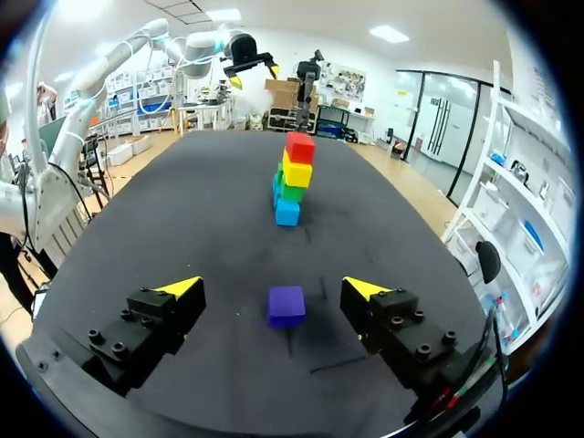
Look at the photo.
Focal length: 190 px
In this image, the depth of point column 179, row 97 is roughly 10.8 ft.
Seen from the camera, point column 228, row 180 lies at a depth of 1.3 ft.
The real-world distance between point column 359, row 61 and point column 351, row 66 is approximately 0.9 ft.
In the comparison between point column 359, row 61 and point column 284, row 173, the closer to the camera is point column 284, row 173.
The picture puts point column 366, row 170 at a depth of 1.8 ft.
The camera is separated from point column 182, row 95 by 10.8 ft.
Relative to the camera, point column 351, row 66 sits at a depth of 10.6 ft.
